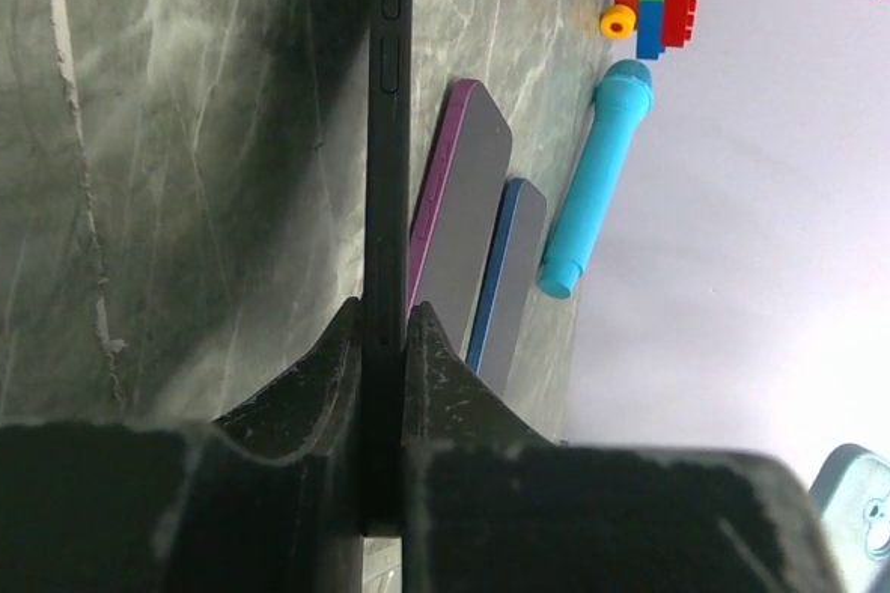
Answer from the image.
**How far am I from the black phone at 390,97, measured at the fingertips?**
Around 0.051 m

